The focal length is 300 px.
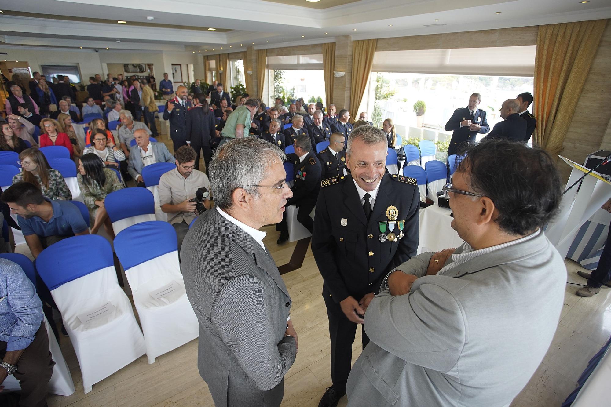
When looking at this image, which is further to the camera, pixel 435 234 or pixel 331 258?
pixel 435 234

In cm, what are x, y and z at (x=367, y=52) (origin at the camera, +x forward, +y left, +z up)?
(875, -180, 439)

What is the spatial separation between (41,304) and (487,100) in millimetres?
8049

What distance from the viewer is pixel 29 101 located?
7469 mm

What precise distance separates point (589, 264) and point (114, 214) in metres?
6.02

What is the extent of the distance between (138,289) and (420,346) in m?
2.52

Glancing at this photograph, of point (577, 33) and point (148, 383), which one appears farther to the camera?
point (577, 33)

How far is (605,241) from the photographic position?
3820mm

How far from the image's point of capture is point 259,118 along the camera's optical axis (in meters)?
8.16

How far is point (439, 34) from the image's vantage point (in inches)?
275

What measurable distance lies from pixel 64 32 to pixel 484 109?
43.1 ft

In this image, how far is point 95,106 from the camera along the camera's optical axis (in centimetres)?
873

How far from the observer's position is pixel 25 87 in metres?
15.2

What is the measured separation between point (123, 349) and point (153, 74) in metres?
21.3

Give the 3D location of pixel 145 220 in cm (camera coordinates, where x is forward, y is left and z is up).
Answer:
(359, 191, -21)

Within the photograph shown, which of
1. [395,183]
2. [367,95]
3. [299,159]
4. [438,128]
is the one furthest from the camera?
[367,95]

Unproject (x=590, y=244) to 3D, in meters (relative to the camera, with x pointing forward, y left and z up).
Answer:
(4.02, -3.81, -0.55)

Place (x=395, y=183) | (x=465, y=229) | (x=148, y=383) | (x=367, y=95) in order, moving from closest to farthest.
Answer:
(x=465, y=229), (x=395, y=183), (x=148, y=383), (x=367, y=95)

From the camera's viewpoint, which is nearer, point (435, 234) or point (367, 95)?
point (435, 234)

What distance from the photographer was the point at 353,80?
30.3 ft

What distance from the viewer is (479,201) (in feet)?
2.99

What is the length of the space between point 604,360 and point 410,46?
7944mm

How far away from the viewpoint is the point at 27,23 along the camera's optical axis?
9219 millimetres
